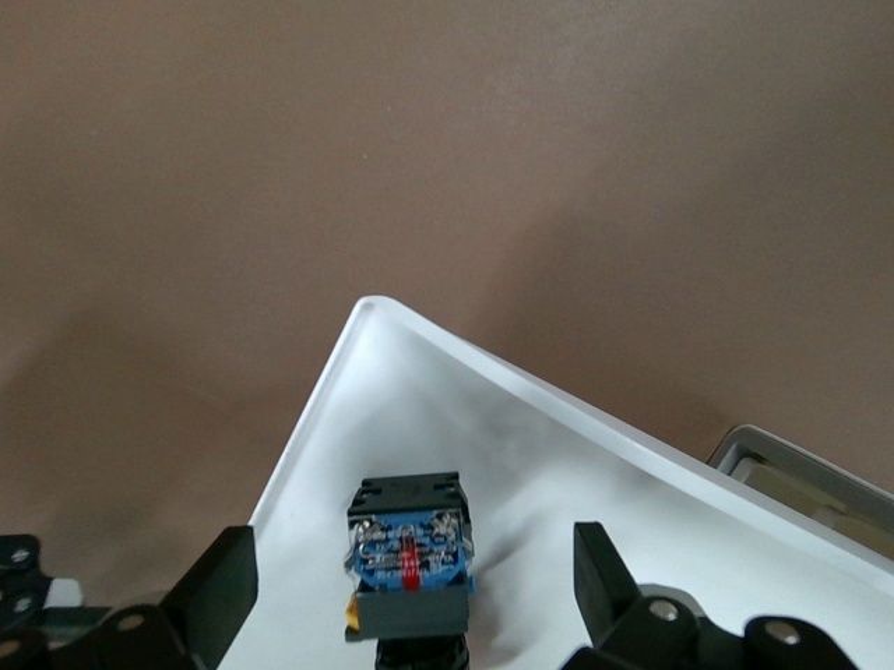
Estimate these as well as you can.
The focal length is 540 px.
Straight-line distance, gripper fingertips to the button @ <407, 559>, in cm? About 1.2 centimetres
